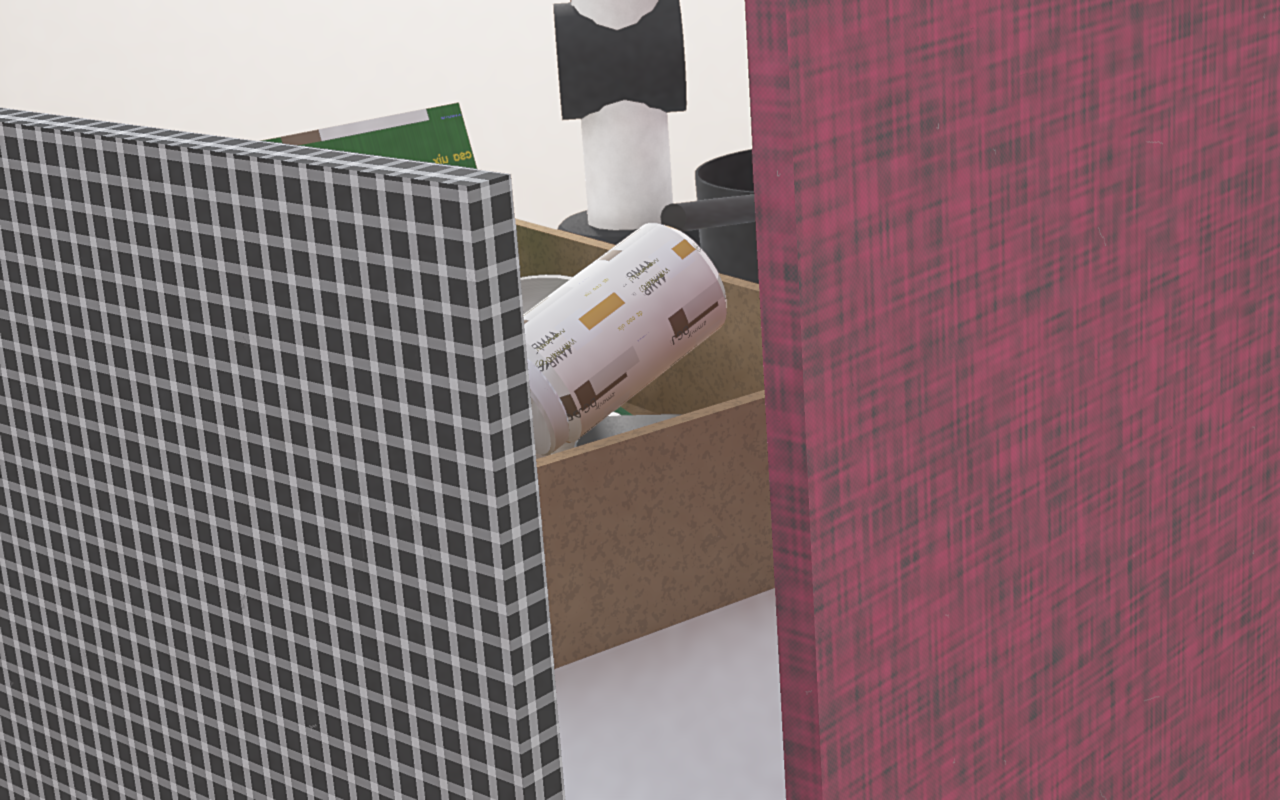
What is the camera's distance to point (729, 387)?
1568mm

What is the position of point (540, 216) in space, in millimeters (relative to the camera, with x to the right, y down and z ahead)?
(-195, -360, 4383)

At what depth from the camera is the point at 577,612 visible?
124.6cm

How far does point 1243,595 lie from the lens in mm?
1223

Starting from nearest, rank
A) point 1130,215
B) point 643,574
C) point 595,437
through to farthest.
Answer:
point 1130,215, point 643,574, point 595,437

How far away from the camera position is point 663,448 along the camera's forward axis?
4.128 feet

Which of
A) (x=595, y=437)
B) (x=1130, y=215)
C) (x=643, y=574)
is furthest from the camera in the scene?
(x=595, y=437)

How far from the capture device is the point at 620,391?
4.377 feet

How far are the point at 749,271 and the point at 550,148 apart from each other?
8.343 feet

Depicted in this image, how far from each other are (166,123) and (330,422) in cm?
359.1

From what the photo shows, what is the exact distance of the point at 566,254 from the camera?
1697 mm

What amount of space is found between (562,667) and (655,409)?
16.95 inches

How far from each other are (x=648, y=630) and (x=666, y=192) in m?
0.853

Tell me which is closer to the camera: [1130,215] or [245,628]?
[245,628]

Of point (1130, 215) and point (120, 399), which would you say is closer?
point (120, 399)

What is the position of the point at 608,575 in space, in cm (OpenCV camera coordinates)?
(-1.8, 9.9, 125.4)

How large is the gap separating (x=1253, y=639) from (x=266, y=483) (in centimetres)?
63.1

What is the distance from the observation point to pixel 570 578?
1238 millimetres

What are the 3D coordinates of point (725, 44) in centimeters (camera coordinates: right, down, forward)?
(16.5, -68.5, 430.6)

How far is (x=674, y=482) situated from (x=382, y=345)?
50.5 cm

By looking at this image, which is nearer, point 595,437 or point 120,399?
point 120,399

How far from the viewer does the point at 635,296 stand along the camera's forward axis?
133.5 cm

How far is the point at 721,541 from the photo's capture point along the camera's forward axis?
51.16 inches
